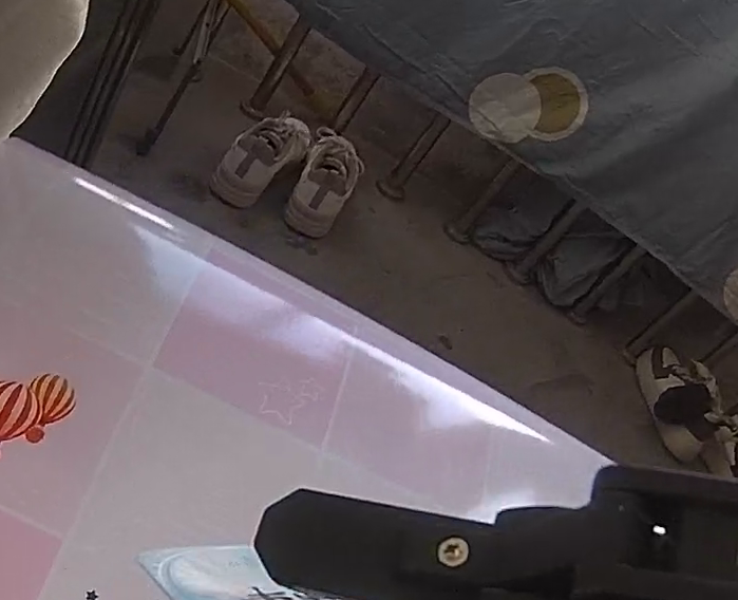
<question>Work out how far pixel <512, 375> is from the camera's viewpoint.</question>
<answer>1.35 m</answer>
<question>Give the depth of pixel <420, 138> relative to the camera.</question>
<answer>1.50 m</answer>
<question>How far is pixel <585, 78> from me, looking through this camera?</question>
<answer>1.29 m</answer>
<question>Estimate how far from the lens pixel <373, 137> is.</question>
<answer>1.52 m</answer>
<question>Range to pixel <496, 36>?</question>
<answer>1.27 m</answer>
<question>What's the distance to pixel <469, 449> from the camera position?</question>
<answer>0.46 m</answer>
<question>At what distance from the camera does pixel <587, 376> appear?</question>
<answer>1.48 m</answer>
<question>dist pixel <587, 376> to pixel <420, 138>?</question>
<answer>0.55 m</answer>
